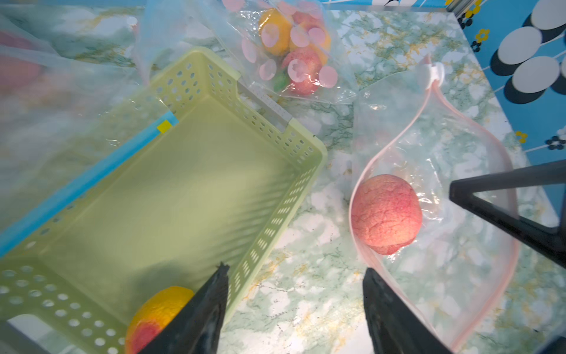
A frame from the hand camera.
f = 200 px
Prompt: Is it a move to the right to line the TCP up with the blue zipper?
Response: No

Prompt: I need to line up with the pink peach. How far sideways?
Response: Right: 0.111 metres

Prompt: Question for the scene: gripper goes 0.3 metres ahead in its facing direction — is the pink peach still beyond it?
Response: No

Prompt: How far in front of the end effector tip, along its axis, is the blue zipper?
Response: About 0.123 metres

